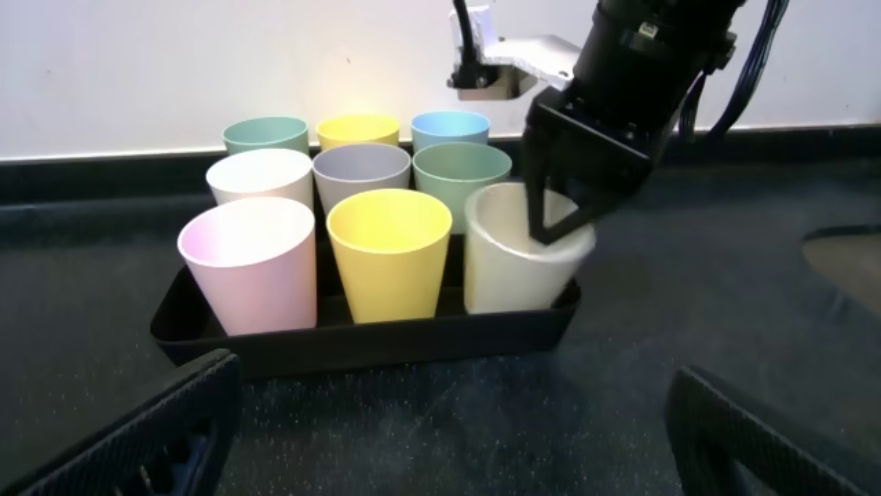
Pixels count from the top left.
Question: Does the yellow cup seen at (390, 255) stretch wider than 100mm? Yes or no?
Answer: No.

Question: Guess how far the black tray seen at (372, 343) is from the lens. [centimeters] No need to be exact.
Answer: 27

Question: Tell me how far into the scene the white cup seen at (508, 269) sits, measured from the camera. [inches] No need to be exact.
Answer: 10

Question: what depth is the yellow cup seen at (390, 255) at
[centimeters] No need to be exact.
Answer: 24

